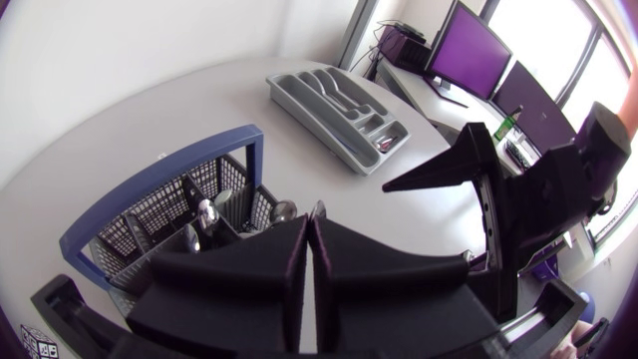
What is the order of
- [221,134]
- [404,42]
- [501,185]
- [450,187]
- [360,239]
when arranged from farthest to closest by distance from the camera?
1. [404,42]
2. [450,187]
3. [221,134]
4. [501,185]
5. [360,239]

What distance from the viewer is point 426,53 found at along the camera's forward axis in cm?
109.4

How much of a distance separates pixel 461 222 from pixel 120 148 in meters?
0.841

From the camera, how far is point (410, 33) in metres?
1.045

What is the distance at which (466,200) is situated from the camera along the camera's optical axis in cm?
55.7

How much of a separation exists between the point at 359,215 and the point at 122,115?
60.2cm

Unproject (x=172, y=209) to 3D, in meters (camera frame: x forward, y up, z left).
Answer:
(0.278, -0.068, 0.196)

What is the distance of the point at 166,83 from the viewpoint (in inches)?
20.76

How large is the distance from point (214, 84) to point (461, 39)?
3.816 feet

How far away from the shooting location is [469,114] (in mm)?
1129

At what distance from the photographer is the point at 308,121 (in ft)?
1.723

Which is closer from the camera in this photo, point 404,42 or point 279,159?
point 279,159

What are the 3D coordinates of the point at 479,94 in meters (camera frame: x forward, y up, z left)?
(1.118, 0.447, -1.111)

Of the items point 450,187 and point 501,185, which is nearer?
point 501,185

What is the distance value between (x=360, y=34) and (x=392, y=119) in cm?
39.9

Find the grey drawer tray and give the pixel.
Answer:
(339, 105)

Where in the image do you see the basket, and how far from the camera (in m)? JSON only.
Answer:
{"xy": [170, 215], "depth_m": 0.280}

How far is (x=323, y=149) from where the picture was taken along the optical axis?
1.712 feet

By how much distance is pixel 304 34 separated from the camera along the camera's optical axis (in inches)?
36.20
